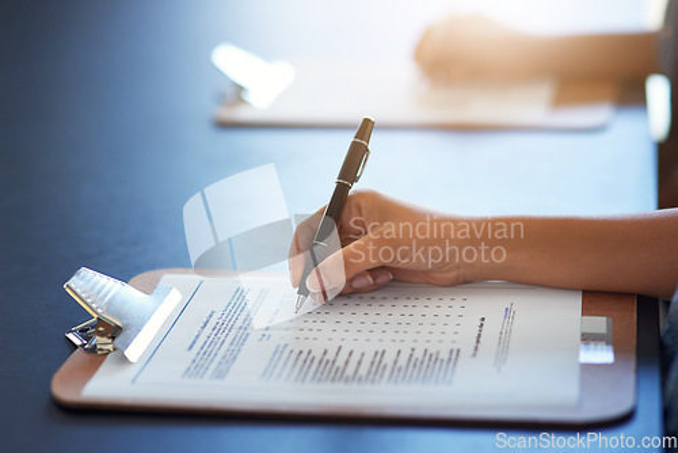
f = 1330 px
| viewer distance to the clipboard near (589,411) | 65.1 cm |
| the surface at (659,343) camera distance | 70.9 cm |
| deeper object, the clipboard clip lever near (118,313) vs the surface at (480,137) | the surface at (480,137) |
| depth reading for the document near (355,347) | 71.3 cm |
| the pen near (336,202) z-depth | 79.1 cm |
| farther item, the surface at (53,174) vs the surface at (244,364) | the surface at (53,174) |
